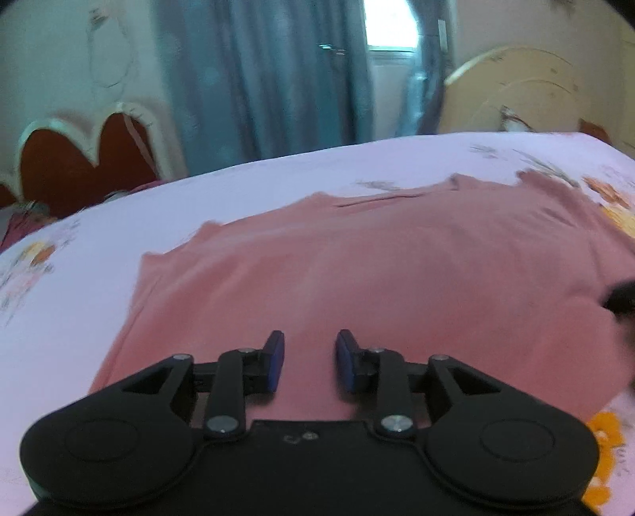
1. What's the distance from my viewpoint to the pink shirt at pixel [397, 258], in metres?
It's about 0.208 metres away.
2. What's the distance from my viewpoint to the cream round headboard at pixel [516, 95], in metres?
It's about 1.102 metres away.
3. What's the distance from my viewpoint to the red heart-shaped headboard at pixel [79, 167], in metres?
It's about 1.080 metres away.
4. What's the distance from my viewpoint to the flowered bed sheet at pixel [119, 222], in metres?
It's about 0.363 metres away.
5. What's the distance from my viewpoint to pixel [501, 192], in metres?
It's about 0.289 metres away.
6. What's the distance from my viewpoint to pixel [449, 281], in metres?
It's about 0.184 metres away.
